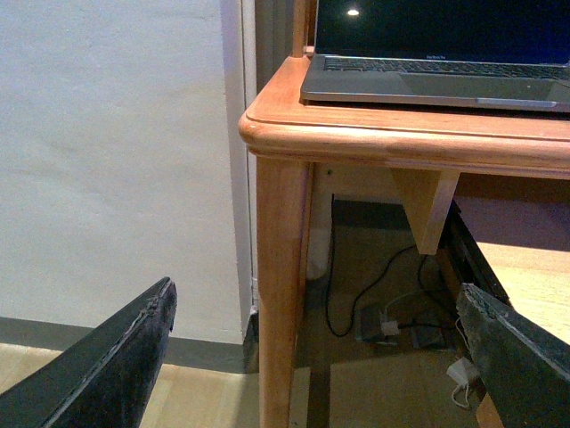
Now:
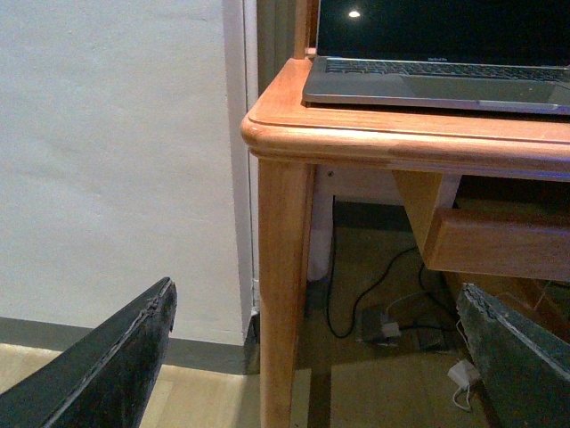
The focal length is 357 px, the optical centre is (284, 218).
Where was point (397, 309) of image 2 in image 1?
[396, 308]
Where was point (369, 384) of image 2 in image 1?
[368, 383]
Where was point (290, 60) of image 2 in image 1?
[289, 58]
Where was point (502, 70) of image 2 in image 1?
[501, 68]
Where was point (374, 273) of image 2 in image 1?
[373, 272]
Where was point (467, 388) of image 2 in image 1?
[466, 386]
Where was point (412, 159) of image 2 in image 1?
[411, 156]
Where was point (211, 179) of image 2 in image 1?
[210, 178]
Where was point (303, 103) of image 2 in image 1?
[301, 101]
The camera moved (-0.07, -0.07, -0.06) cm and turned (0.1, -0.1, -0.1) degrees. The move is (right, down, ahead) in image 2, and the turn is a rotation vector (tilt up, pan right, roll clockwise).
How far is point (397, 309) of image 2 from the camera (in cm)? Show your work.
Match in image 1: (396, 308)
Lens distortion: small
Without the rotation = (396, 308) rotated by (-0.1, 0.1, 0.1) degrees = (397, 309)
Shift in x = 397 - 397 = 0 px, too small to triangulate
Depth by eye ≈ 115.6 cm
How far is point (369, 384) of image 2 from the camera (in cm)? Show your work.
Match in image 1: (368, 383)
Lens distortion: small
Without the rotation = (368, 383) rotated by (-0.1, 0.1, 0.1) degrees = (368, 384)
Shift in x = 368 - 369 = -1 px, too small to triangulate
Depth by eye ≈ 91.7 cm
